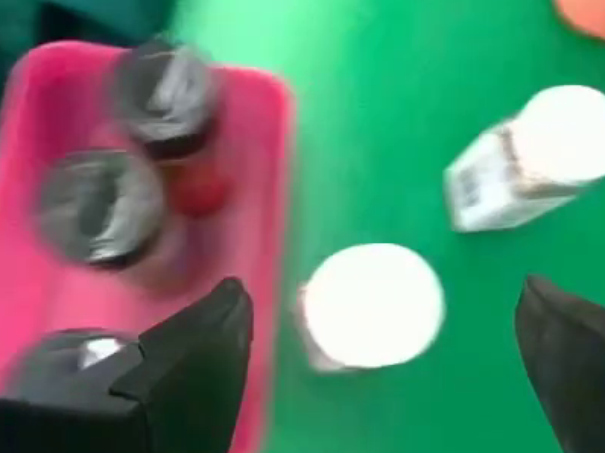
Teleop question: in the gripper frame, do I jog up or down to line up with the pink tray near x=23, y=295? down
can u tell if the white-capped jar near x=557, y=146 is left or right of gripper right
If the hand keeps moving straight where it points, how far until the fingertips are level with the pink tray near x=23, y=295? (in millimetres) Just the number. 113
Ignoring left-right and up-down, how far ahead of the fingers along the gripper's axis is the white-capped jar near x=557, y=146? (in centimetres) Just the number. 11.8
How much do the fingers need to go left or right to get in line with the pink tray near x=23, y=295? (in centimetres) left: 16.3
